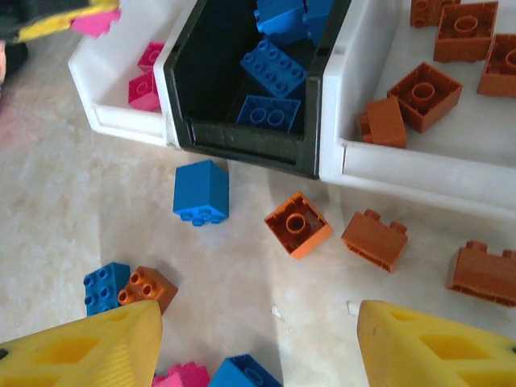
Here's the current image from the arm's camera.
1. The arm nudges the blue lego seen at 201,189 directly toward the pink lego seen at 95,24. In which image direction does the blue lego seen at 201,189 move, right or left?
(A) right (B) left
B
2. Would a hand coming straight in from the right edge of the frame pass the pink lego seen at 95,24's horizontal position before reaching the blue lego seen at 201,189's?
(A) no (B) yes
A
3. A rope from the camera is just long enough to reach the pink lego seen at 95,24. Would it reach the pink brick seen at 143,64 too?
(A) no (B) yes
A
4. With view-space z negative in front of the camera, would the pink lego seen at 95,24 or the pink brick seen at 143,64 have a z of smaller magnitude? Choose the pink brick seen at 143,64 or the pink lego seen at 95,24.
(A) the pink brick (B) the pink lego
B
